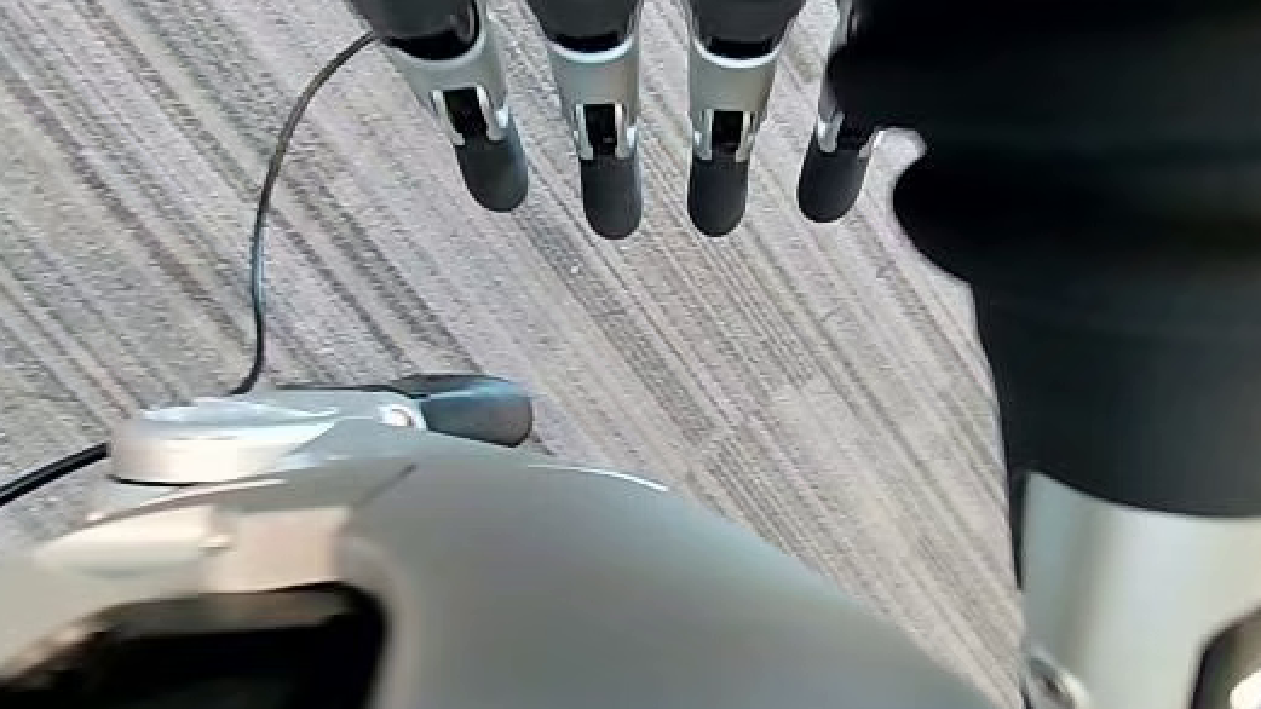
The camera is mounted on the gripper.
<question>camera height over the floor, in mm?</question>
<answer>roughly 628 millimetres</answer>
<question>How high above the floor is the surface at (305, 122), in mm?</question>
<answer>roughly 0 millimetres</answer>
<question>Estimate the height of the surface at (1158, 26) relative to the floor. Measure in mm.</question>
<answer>roughly 587 millimetres</answer>
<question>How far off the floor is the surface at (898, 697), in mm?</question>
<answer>roughly 562 millimetres</answer>
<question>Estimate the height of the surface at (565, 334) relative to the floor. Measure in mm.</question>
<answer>roughly 0 millimetres</answer>
